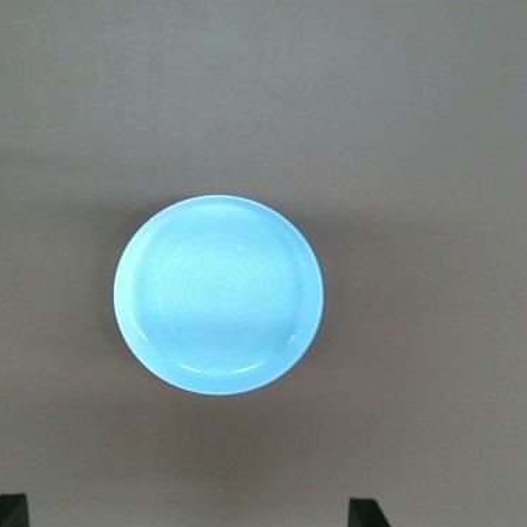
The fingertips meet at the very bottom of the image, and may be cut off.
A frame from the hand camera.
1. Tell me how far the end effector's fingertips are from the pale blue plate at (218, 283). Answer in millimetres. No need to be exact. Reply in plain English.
I estimate 344 mm.
